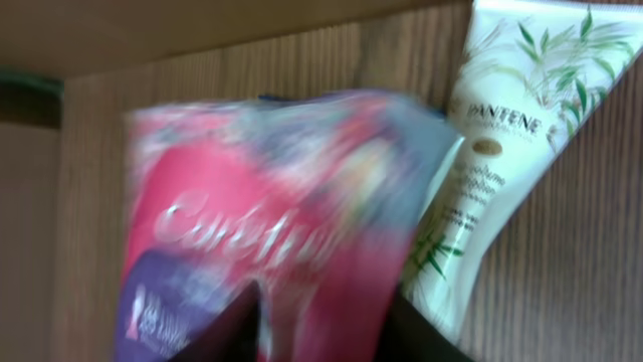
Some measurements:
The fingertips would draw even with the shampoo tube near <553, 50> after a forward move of 99 mm.
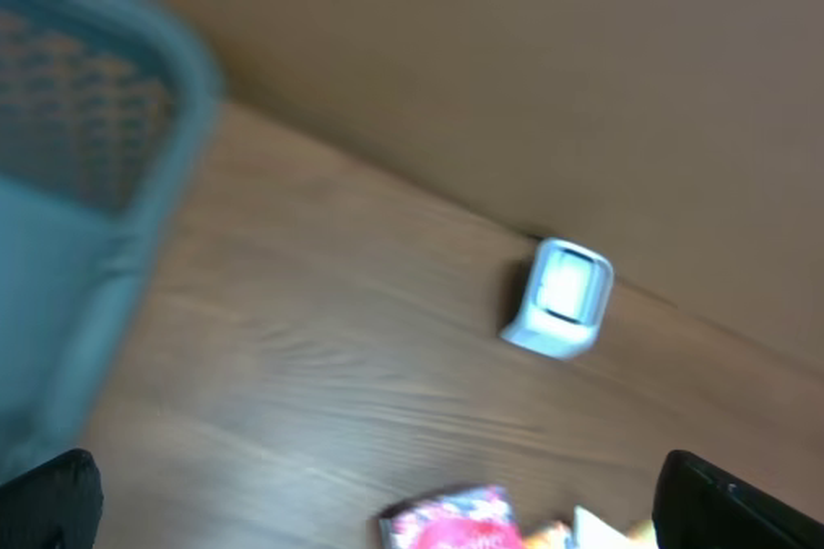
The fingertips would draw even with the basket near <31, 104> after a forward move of 353 mm.
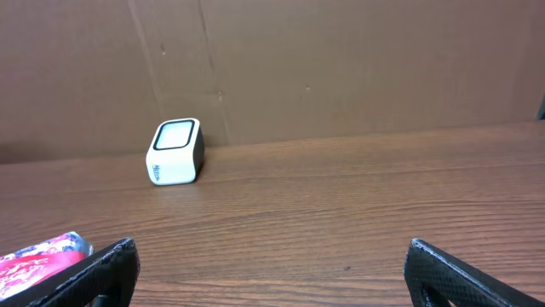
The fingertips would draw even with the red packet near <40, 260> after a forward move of 141 mm.
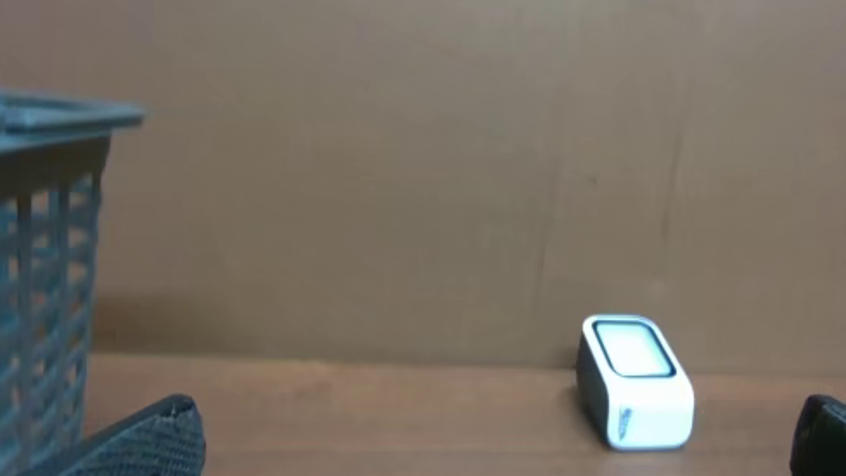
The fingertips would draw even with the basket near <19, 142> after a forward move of 142 mm.
